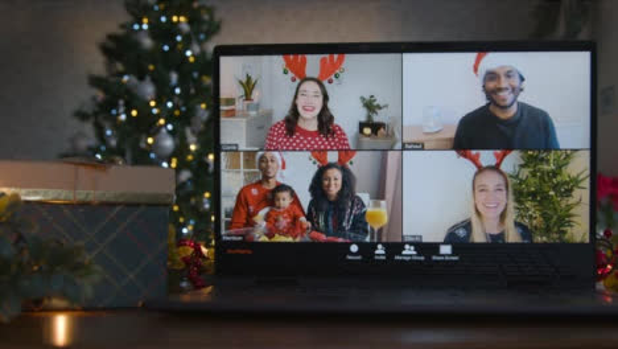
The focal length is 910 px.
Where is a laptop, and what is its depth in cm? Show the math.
Position in the image: (404, 180)
Opposite edges: (218, 184), (594, 172)
Apparent size = √((594 − 218)² + (184 − 172)²) = 376 px
Real size ≈ 35.5 cm
Distance = focal length × real size ÷ apparent size = 910 × 35.5 ÷ 376 = 85.9 cm
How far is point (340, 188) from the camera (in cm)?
86.4
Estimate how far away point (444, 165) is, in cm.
86.0
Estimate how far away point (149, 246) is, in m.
0.78
